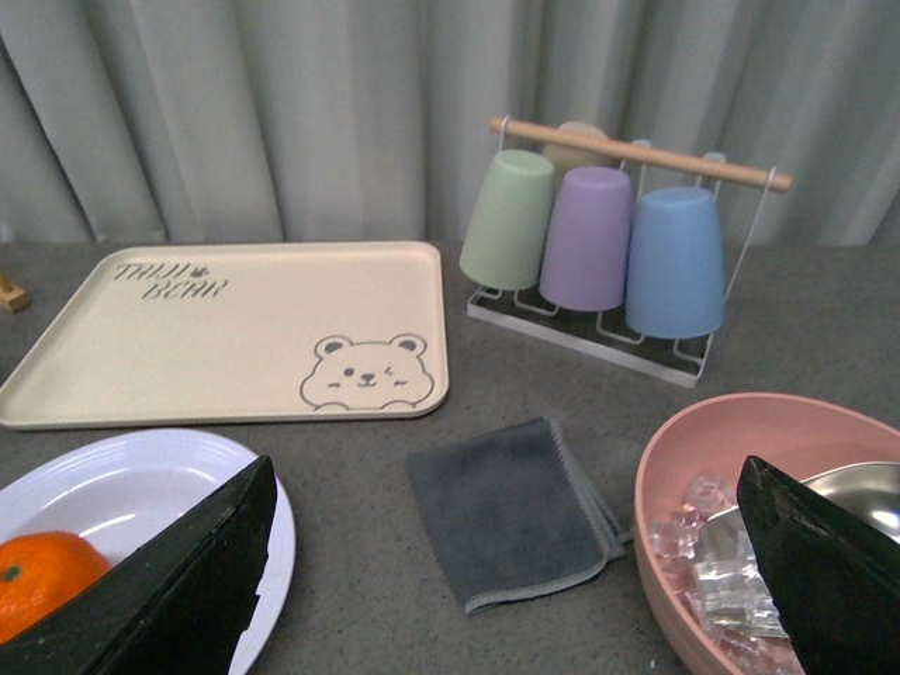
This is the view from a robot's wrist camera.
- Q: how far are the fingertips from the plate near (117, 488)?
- 39.3 centimetres.
